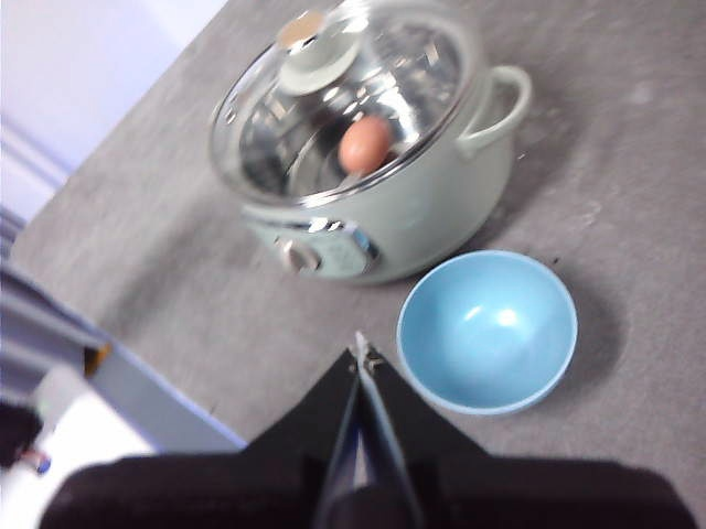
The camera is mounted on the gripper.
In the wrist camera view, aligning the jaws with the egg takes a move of 0.005m to the right and 0.010m up.
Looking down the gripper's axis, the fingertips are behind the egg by 0.331m.
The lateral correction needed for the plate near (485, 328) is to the right.
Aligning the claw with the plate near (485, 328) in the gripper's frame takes 0.096m to the right and 0.112m down.
